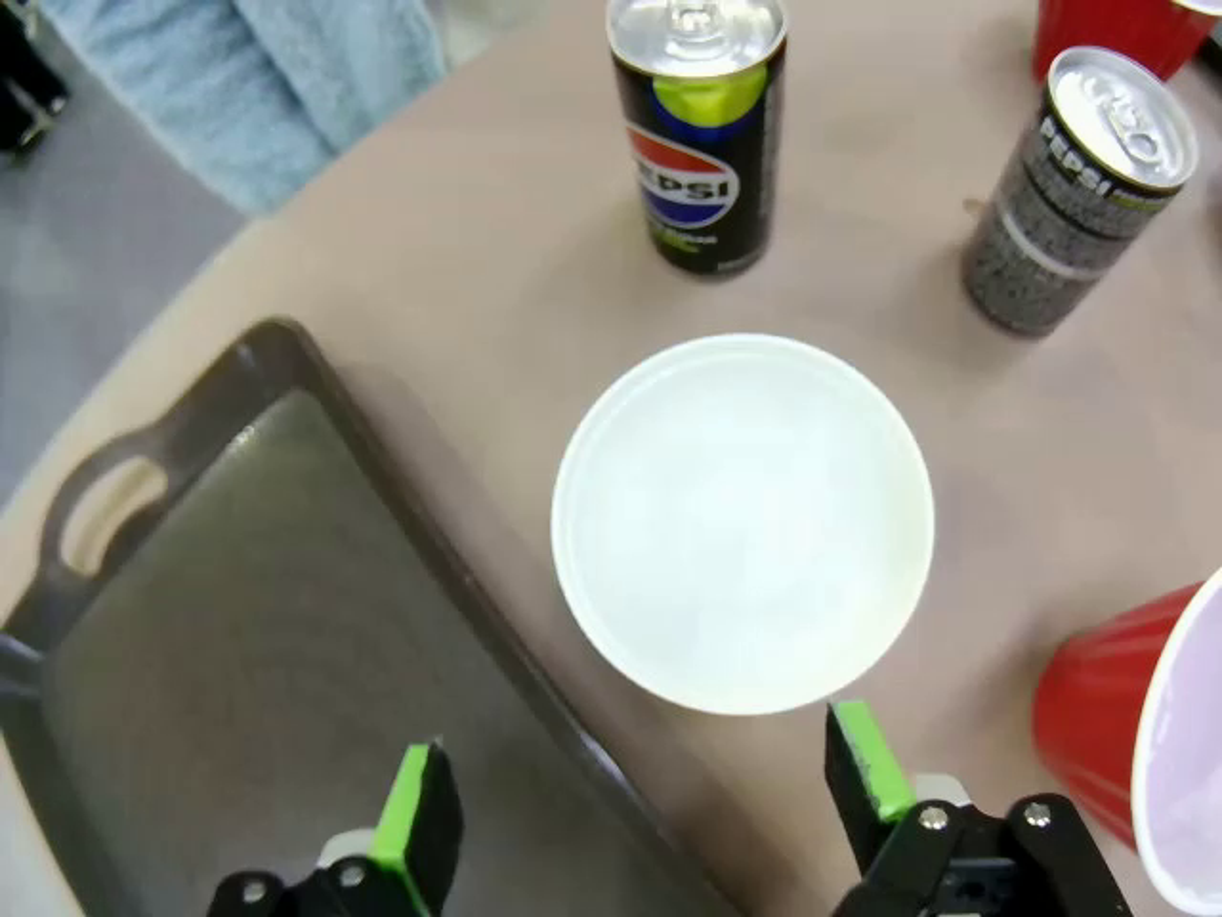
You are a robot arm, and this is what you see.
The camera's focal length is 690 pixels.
- Toward the can seen at x=697, y=62, how far does the white bowl seen at x=745, y=495 need to go in each camera direction: left/right, up/down, forward/back? Use inches.
- 0.7in left / 4.5in up / 2.0in back.
- For grasp planning: is the width of the white bowl seen at x=745, y=495 more than 3in? Answer yes or no.
- Yes.
